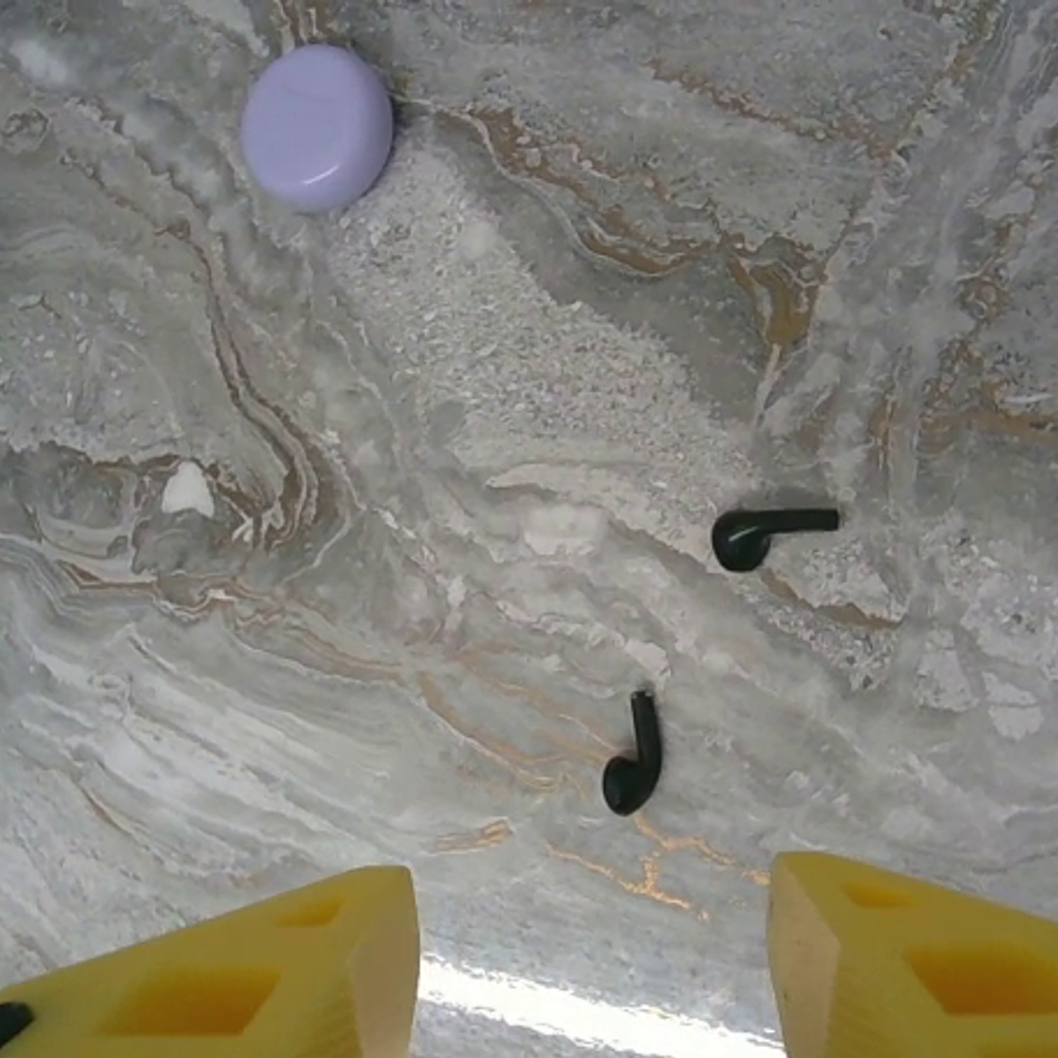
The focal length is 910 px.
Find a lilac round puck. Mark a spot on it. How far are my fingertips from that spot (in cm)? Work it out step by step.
Where the fingertips would meet: at (591, 900), depth ≈ 9.3 cm
Lilac round puck: at (316, 117), depth ≈ 27.1 cm
Forward = object depth - fingertip depth = 27.1 - 9.3 = 17.8 cm
Right of the fingertips ≈ -8.1 cm
Down from the fingertips ≈ -16.8 cm
Straight-line distance = √(forward² + right² + down²) = √(17.8² + (-8.1)² + (-16.8)²) = 25.8 cm
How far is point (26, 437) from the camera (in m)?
0.325
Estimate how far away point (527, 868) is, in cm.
25.6
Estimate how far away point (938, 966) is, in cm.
7.0
